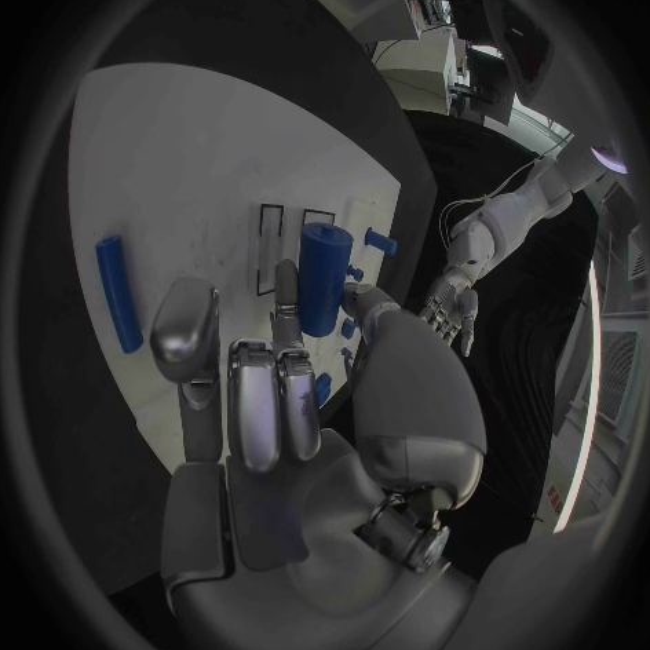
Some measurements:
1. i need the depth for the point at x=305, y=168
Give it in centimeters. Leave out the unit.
13.4
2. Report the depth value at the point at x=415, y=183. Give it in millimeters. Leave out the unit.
344
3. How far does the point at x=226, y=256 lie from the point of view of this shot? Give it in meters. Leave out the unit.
0.115
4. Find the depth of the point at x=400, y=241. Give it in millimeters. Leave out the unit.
387
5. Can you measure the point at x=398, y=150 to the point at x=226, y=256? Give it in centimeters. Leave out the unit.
29.8
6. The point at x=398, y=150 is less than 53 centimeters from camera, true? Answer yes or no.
yes
